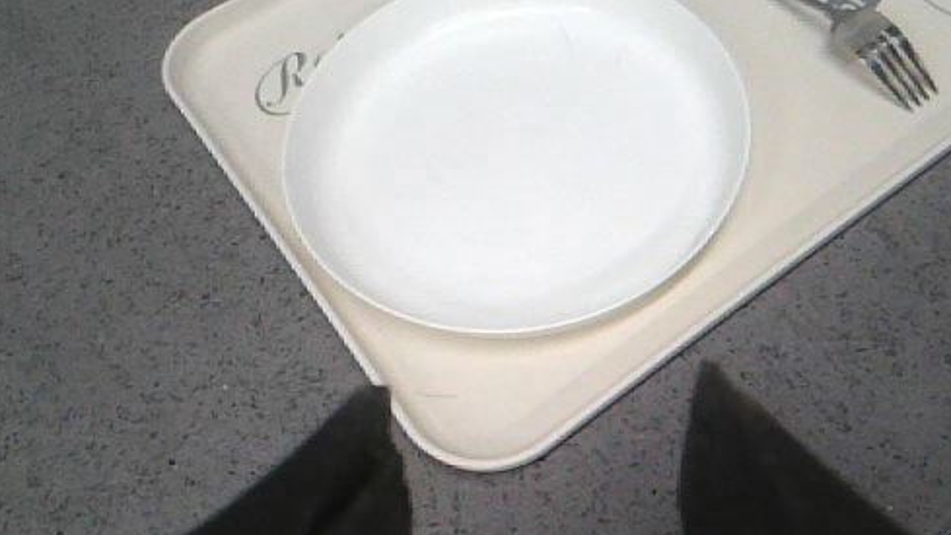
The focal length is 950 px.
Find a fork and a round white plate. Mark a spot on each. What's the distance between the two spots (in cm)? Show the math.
Fork: pixel (864, 34), depth ≈ 38.5 cm
Round white plate: pixel (518, 146), depth ≈ 38.8 cm
Difference in the image plane ≈ 14.7 cm
Depth difference = 38.8 - 38.5 = 0.3 cm
Distance = √(difference in the image plane² + depth difference²) = √(14.7² + 0.3²) = 14.7 cm
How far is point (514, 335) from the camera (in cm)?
33.1
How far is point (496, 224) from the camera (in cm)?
36.8
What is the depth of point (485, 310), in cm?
34.6
